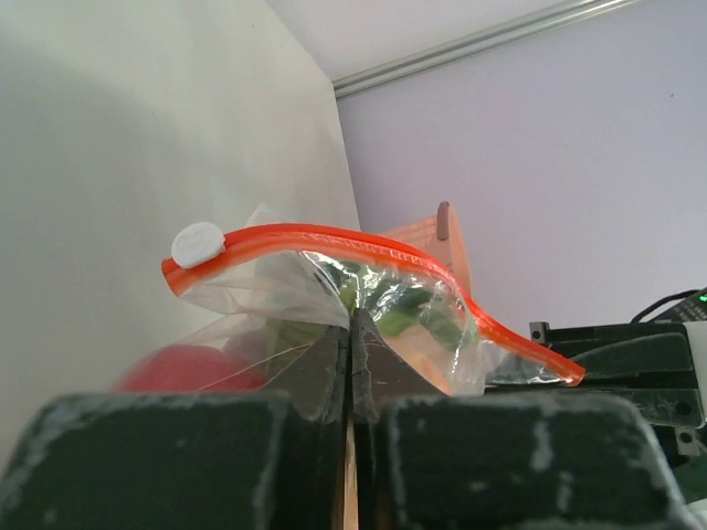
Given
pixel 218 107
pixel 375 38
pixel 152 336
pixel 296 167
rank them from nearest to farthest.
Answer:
pixel 152 336 < pixel 218 107 < pixel 296 167 < pixel 375 38

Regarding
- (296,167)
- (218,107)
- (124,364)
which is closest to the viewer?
(124,364)

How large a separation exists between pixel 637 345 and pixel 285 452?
11.26 inches

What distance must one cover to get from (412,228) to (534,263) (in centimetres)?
29.5

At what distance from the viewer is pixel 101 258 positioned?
243mm

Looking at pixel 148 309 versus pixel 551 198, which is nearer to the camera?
pixel 148 309

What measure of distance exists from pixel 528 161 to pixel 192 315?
26.34 inches

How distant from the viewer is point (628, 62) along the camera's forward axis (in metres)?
0.726

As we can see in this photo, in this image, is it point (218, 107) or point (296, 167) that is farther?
point (296, 167)

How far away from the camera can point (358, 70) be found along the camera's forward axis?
83.4 centimetres

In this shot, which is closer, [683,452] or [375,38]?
[683,452]

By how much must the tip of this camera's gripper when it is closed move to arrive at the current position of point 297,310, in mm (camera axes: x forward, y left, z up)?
(1, 18, 3)

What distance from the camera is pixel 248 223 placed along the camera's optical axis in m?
0.393

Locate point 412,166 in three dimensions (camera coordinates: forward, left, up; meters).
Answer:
(0.833, -0.108, 0.193)

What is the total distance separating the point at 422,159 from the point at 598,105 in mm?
315

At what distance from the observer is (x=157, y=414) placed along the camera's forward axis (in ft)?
0.109

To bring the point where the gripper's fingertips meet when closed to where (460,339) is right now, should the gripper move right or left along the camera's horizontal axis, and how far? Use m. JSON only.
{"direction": "right", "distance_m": 0.047}

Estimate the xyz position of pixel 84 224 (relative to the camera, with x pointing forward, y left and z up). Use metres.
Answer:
(0.237, 0.152, 0.023)

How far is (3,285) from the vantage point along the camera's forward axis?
191 millimetres

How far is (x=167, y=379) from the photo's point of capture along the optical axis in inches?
9.95

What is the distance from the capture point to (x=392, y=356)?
3.93 inches

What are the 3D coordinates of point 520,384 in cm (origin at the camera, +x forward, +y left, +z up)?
(24.8, -9.5, -6.9)

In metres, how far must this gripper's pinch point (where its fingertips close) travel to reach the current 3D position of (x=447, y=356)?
0.056

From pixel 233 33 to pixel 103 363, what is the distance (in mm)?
382

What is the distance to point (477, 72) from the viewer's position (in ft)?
2.620

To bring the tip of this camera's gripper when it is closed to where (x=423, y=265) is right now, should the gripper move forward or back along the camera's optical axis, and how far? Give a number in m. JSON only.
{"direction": "forward", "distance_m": 0.019}

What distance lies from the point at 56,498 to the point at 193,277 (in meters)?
0.115
